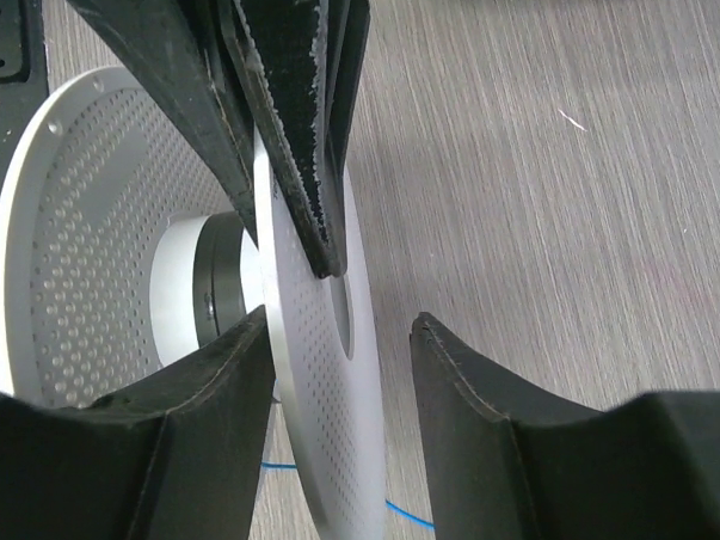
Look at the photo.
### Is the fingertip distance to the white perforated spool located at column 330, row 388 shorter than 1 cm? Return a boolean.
False

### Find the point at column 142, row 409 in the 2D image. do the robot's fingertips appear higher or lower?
Higher

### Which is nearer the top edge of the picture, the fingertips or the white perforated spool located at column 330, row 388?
The fingertips

